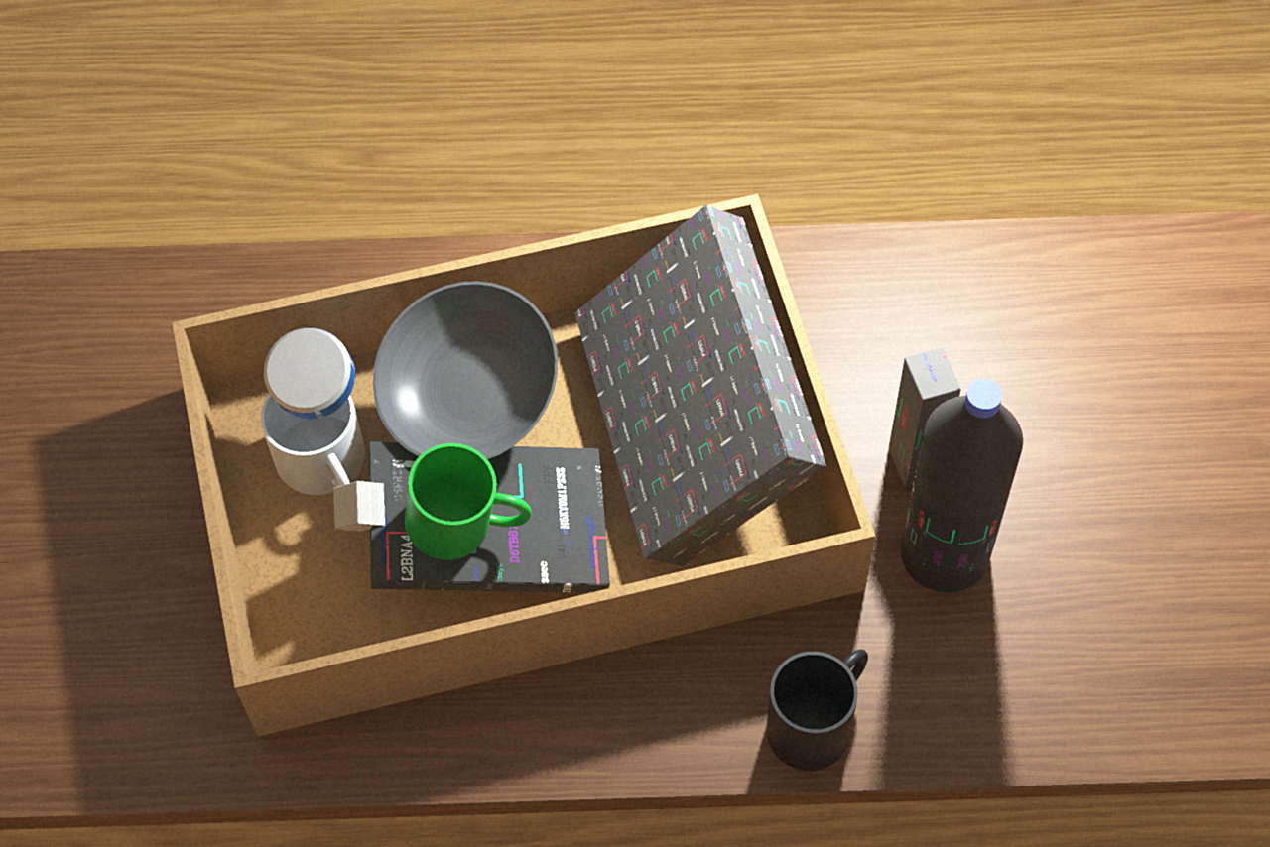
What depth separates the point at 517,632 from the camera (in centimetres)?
195.6

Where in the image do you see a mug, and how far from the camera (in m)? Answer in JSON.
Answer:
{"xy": [814, 705], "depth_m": 2.013}

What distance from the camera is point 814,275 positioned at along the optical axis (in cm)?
225.6

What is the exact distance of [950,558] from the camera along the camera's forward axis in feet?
6.58

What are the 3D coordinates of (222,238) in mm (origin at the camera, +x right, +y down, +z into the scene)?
(-618, -277, 3187)

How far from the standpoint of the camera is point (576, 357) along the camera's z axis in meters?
2.21

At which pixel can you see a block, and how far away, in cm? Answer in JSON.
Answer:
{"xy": [358, 506], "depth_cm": 200.3}

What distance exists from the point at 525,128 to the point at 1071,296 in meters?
1.26

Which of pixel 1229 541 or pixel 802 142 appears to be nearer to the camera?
pixel 1229 541

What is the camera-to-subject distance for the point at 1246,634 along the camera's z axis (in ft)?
6.71

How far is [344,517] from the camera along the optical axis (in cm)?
201.5

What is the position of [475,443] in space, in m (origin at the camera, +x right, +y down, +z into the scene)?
(-0.156, 0.020, 2.080)

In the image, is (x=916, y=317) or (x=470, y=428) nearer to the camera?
(x=470, y=428)

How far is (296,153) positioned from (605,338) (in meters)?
1.26

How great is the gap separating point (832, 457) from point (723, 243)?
234mm

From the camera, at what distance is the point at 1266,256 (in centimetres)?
225.8

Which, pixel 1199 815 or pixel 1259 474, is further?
pixel 1199 815

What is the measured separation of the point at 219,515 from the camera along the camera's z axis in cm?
202.5

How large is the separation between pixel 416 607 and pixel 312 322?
1.019ft
